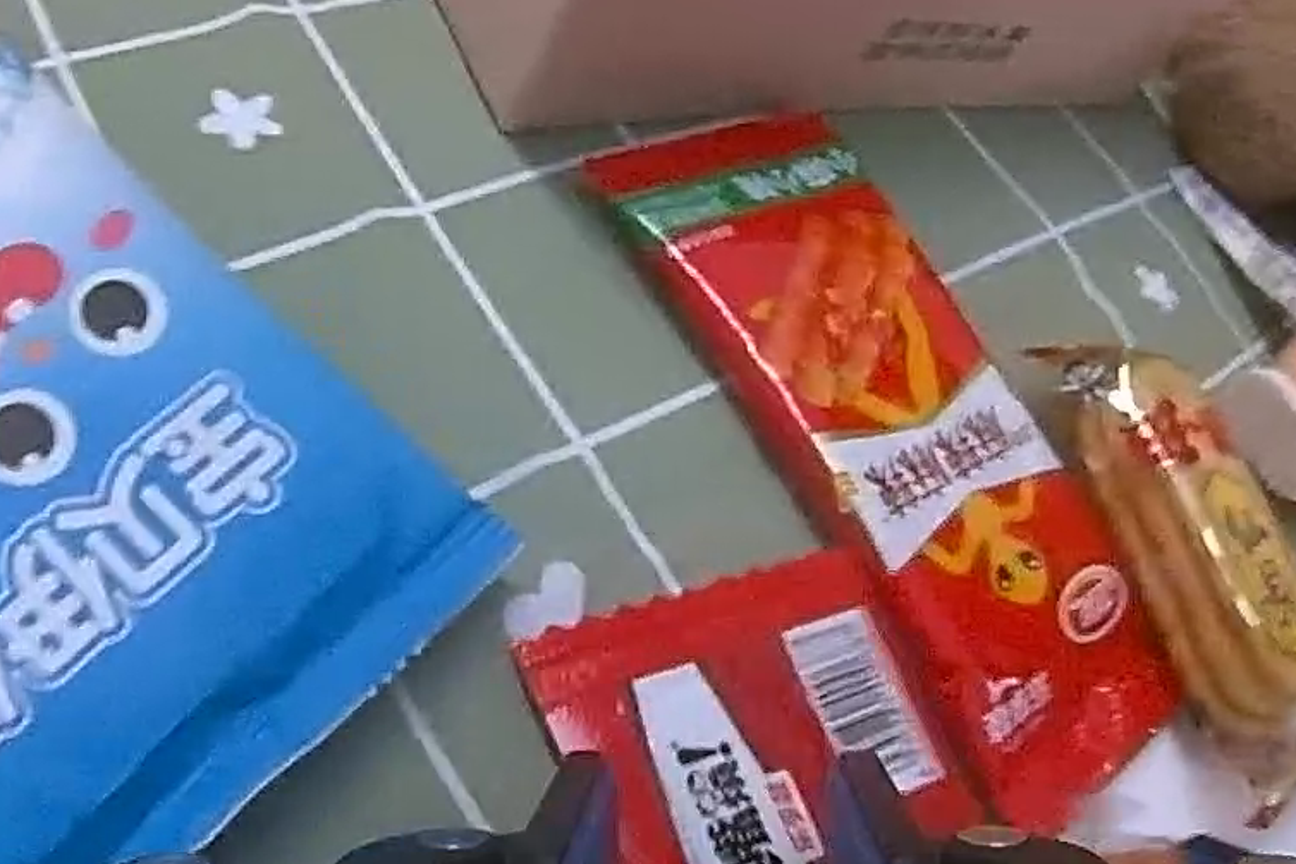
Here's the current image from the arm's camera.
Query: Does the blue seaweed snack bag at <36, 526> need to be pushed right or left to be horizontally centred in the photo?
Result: Right
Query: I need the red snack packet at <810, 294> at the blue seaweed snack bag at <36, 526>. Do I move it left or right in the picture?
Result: Left
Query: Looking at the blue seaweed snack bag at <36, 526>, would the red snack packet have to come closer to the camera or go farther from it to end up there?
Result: Closer
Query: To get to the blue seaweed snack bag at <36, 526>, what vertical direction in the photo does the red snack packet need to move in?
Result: Down
